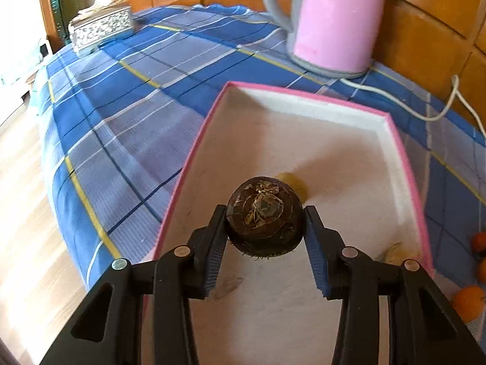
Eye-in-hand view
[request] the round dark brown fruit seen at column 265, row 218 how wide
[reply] roughly 4.0 centimetres
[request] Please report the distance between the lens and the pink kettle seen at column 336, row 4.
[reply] roughly 22.9 centimetres
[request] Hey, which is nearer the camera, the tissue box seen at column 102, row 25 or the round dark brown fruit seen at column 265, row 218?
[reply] the round dark brown fruit
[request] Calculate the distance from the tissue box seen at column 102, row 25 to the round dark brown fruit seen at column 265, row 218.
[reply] roughly 56.6 centimetres
